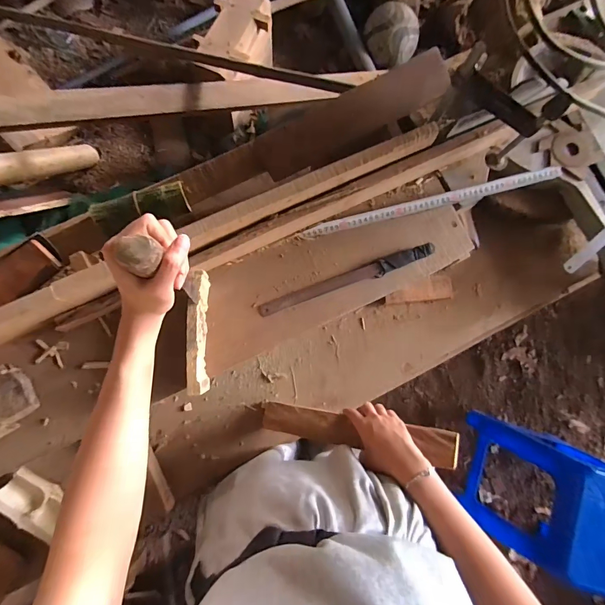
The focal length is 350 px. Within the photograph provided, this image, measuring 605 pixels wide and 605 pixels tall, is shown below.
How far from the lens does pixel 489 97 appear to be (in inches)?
20.79

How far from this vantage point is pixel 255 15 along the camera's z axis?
3.779ft

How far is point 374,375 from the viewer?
2.132 feet

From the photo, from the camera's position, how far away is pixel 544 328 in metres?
1.313

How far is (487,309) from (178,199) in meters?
0.615

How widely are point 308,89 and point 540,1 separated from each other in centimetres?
58.9

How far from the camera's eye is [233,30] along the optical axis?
3.708 ft

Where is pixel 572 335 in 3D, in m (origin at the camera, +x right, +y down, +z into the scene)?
(1.021, 0.124, 1.327)

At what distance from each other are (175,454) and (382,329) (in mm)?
434

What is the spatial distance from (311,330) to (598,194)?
57.6 cm

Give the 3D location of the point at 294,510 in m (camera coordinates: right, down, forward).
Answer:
(-0.009, 0.214, 0.360)

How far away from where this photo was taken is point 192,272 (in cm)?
50.0

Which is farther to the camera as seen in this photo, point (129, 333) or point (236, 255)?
point (236, 255)

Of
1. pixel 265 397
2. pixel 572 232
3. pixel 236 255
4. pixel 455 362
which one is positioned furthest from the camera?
pixel 455 362

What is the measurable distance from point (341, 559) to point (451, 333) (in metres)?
0.510

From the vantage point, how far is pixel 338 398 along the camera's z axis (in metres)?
0.637

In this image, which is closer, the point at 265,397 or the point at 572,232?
the point at 265,397

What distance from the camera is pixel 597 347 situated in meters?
1.291

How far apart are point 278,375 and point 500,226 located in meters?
0.500

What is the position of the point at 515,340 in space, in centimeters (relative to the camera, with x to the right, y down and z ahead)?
(78.1, 14.0, 129.0)

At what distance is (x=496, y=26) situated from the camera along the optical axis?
0.642 m

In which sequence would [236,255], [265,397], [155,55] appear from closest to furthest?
[236,255] < [265,397] < [155,55]

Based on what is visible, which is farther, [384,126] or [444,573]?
[384,126]
